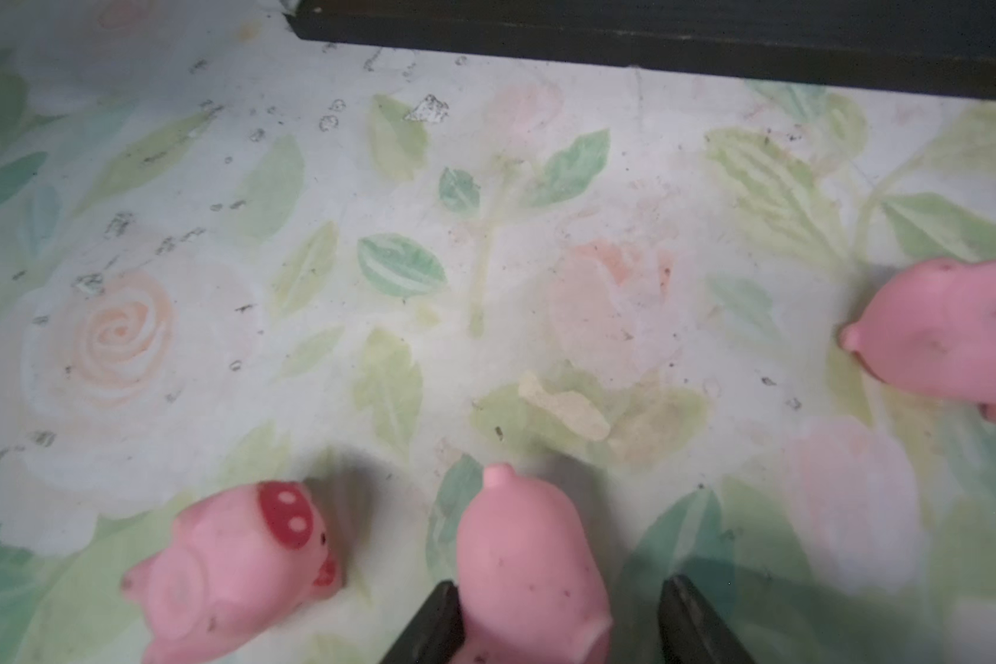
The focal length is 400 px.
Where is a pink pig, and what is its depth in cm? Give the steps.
Position in the image: (244, 565)
Edge pixels: (194, 504), (252, 638)
Apparent size = √((252 − 194)² + (638 − 504)²) = 146 px
True size ≈ 3.0 cm
Distance from the camera = focal length × true size / apparent size = 400 × 3.0 / 146 = 8.2 cm
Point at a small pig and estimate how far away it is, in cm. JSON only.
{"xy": [531, 653], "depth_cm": 7.5}
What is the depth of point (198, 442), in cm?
12.5
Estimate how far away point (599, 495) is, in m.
0.106
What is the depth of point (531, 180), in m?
0.136
